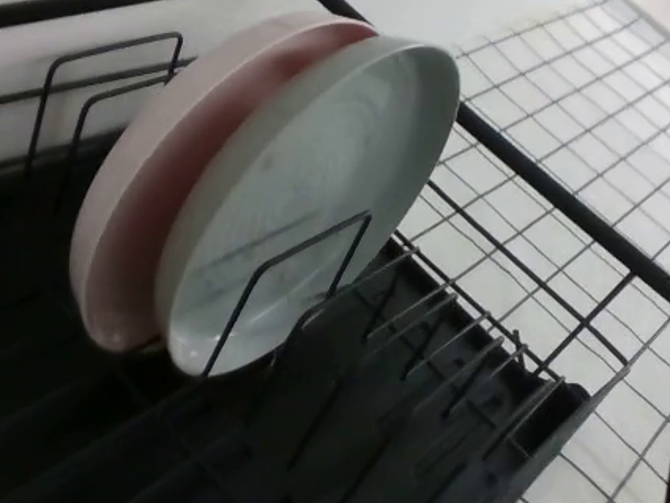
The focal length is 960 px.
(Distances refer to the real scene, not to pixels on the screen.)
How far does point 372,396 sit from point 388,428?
0.073 feet

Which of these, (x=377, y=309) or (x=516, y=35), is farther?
(x=516, y=35)

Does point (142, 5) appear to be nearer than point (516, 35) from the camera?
Yes

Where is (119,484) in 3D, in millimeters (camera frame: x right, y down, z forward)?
(-100, 108, 450)

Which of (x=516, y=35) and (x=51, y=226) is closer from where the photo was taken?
(x=51, y=226)

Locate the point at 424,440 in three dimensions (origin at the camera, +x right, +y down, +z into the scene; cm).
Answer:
(5.1, 10.8, 54.2)

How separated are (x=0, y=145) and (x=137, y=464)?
0.21m

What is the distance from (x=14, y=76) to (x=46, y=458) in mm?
204

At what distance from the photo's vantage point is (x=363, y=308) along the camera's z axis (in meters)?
0.60

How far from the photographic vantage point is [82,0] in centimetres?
49.8

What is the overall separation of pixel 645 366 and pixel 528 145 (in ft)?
0.82

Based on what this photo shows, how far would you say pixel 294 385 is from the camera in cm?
53.6

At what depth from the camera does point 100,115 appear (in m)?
0.58

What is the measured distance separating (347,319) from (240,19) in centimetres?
20.2

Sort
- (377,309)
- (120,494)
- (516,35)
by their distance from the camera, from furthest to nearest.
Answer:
(516,35) → (377,309) → (120,494)

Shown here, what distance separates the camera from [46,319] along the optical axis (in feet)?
1.65

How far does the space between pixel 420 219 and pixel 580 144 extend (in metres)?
0.26

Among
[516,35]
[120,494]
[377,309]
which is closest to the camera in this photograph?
[120,494]

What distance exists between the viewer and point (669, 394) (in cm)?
69.3

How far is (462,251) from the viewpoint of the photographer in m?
0.72

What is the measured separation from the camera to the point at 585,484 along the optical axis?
1.961 feet

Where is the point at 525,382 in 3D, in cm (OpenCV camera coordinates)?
(12.3, 8.4, 61.2)

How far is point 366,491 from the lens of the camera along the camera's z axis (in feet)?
1.65
